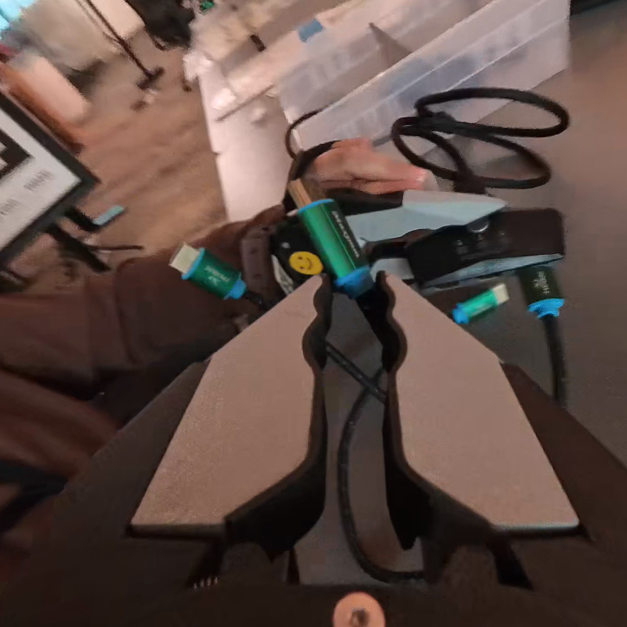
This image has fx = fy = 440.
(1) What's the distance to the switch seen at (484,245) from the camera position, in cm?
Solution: ~26.9 centimeters
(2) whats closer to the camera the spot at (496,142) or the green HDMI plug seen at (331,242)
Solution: The green HDMI plug seen at (331,242)
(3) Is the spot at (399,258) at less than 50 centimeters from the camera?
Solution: Yes
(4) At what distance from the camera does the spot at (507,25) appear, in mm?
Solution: ~385 millimeters
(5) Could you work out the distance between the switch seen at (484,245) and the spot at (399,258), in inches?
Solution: ~2.6 inches
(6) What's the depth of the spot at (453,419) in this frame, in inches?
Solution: ~3.1 inches
